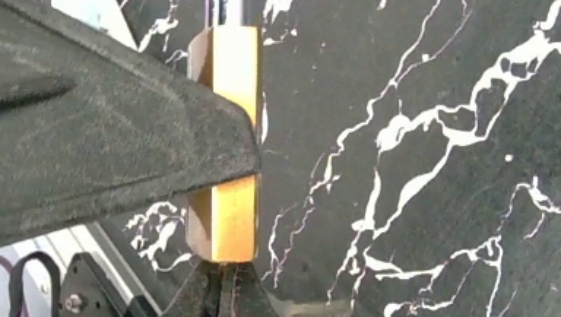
**Question:** Depth estimate for pixel (417, 197), please. Measure in inches. A rough figure will do. Digits only.
**Answer:** 12

**Question:** Depth estimate for the padlock at (234, 221), please. Measure in inches. A rough figure will do. Digits only.
**Answer:** 5

**Question:** Depth estimate for pixel (32, 187), please. Measure in inches. A rough figure will do. Digits only.
**Answer:** 4

**Question:** Depth estimate for pixel (495, 37), please. Measure in inches. A rough figure will do. Digits only.
**Answer:** 11

**Question:** Depth estimate for pixel (491, 259), please. Measure in inches. A rough figure will do. Digits only.
**Answer:** 11

**Question:** Depth estimate for pixel (56, 251), please. Measure in inches. A rough figure will do. Digits only.
**Answer:** 20

**Question:** how far away is pixel (132, 102) from the camera in this shot
Measure in inches. A rough figure will do. Digits only.
**Answer:** 4

**Question:** Guess how far pixel (393, 196) is from the lens. Measure in inches. A rough figure will do. Digits only.
**Answer:** 12

